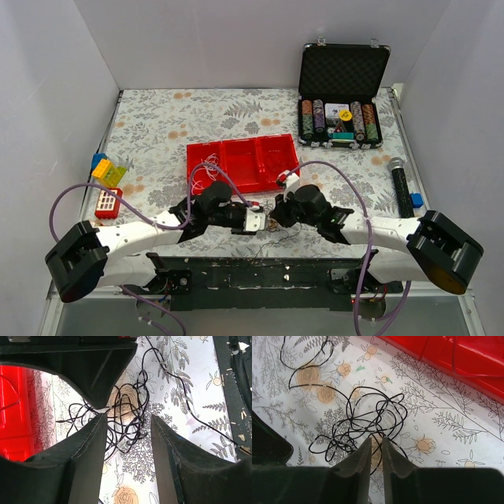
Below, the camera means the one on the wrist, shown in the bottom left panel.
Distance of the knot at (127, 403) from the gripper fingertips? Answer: ~9.8 centimetres.
